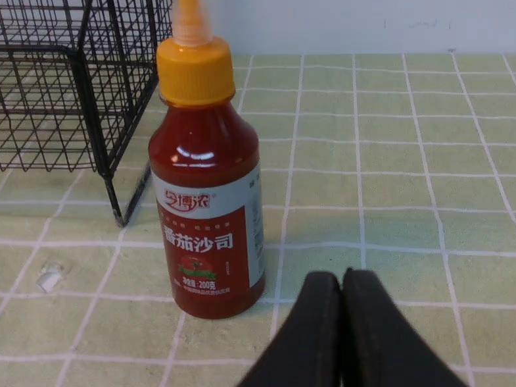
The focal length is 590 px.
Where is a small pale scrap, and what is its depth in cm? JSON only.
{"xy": [49, 277], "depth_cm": 34.0}
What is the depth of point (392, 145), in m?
0.454
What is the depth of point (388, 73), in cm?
54.9
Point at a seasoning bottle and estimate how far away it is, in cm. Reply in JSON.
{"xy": [208, 176], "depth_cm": 26.5}
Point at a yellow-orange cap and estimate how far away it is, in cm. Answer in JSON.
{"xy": [196, 72], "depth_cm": 24.7}
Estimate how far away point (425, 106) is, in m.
0.500
